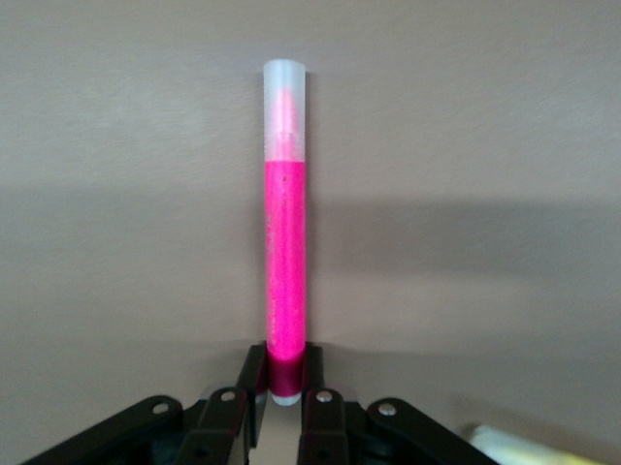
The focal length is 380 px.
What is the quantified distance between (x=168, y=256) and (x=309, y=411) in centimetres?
8.8

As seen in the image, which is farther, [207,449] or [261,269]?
[261,269]

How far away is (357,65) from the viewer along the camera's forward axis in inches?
5.60

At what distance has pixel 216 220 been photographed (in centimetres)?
15.5

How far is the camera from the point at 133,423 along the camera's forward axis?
10.4 centimetres

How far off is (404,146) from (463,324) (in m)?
0.08

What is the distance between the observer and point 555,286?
15.2 cm

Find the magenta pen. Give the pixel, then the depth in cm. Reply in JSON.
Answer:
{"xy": [285, 242], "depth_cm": 13.8}

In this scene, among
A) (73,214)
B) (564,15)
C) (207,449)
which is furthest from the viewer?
(73,214)

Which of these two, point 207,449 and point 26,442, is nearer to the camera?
point 207,449

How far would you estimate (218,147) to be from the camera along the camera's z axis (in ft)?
0.49

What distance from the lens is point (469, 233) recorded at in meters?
0.15

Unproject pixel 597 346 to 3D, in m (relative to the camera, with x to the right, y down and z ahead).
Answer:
(0.119, 0.047, 0.155)

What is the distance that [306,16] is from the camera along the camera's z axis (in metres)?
0.14

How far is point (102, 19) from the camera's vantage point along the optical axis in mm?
145

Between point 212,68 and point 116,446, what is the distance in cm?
13.0

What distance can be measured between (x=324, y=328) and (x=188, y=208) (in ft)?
0.25

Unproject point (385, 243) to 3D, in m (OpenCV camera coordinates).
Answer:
(0.030, 0.004, 0.153)
